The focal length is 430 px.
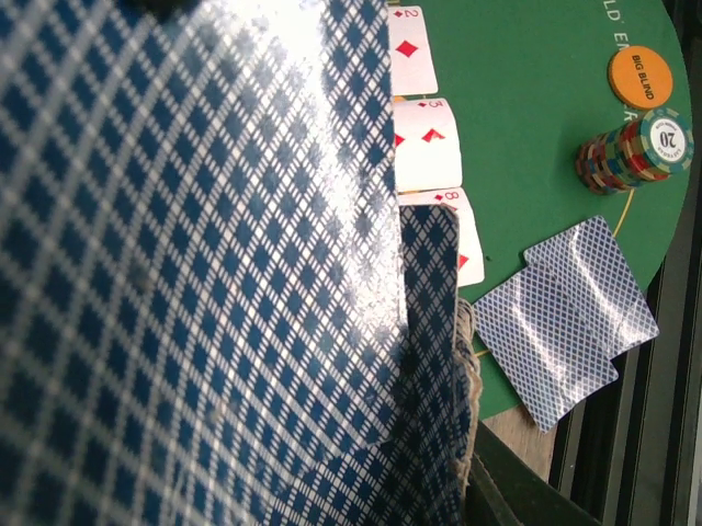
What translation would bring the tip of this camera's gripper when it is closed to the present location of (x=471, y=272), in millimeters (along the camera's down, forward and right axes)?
(-31, 160, 68)

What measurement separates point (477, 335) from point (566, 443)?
0.290 ft

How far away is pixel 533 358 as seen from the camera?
9.96 inches

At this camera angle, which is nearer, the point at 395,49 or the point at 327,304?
the point at 327,304

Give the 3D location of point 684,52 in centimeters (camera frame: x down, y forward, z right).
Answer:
(-16.4, 32.5, 25.1)

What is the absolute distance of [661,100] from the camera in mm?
304

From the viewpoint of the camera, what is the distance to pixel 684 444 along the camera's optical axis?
26.9cm

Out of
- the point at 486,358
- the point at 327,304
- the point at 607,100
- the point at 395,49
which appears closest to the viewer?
the point at 327,304

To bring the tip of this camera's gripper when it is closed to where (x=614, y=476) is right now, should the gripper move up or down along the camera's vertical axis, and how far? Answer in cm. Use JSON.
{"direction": "down", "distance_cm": 9.2}

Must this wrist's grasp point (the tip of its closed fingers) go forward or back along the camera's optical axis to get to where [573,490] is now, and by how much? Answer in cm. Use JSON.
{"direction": "forward", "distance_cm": 16.2}

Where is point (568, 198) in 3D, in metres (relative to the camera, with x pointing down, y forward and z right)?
(-0.045, 0.281, 0.140)

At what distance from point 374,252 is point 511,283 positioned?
0.216 meters

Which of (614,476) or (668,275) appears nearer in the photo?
(614,476)

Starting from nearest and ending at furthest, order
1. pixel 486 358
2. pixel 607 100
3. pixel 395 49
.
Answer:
pixel 486 358, pixel 395 49, pixel 607 100

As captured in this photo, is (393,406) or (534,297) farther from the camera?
(534,297)

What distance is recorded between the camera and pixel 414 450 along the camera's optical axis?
0.064 metres

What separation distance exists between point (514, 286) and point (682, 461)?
157 mm

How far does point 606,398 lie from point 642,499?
6.2 cm

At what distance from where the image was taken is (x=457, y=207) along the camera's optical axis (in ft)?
0.848

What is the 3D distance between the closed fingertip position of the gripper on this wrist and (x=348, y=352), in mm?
40

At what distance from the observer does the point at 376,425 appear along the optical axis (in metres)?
0.065

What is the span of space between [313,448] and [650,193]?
322 mm

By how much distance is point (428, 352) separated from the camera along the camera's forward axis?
6.2cm

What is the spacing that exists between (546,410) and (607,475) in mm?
59

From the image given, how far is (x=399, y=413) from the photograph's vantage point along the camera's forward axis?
0.212 ft

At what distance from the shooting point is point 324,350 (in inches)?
2.39

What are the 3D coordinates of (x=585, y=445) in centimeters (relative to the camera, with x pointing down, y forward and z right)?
(11.0, 26.1, 14.1)
